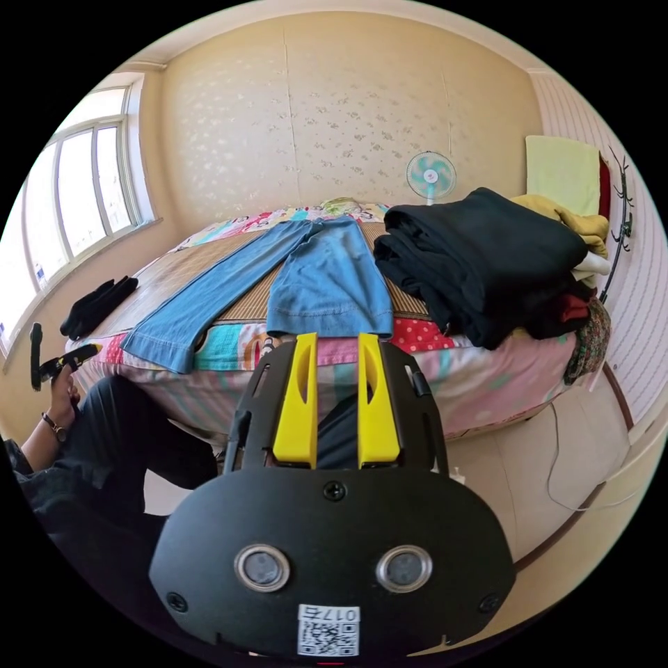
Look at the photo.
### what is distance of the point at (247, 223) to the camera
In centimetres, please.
115.1 centimetres

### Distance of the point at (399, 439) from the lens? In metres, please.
0.063 metres

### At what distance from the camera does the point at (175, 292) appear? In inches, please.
17.1 inches

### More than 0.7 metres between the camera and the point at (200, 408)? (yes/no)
no

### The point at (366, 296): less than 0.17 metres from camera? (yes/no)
no

